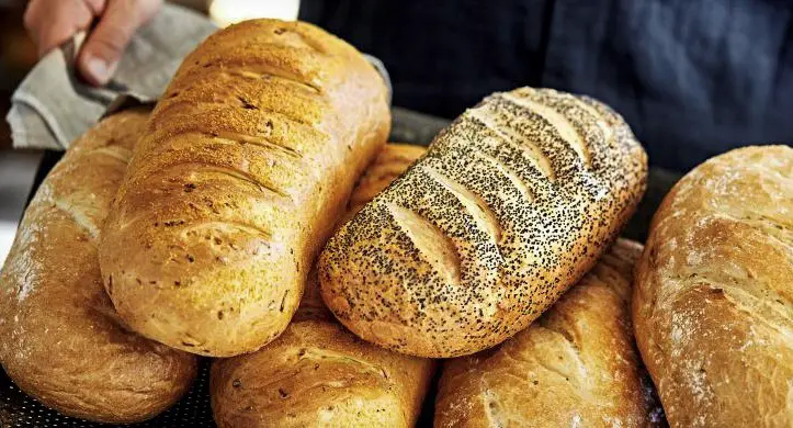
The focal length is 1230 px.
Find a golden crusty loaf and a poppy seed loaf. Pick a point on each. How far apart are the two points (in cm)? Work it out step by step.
Golden crusty loaf: pixel (241, 184), depth ~ 78.9 cm
Poppy seed loaf: pixel (486, 224), depth ~ 81.0 cm
Difference across the image ~ 16.0 cm
Depth difference = 81.0 - 78.9 = 2.1 cm
Total distance = sqrt(difference across the image**2 + depth difference**2) = sqrt(16.0**2 + 2.1**2) = 16.1 cm
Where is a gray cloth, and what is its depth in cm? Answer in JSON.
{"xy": [85, 103], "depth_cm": 109.6}
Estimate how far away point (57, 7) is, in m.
1.103
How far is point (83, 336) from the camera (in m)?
0.794
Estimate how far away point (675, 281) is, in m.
0.814
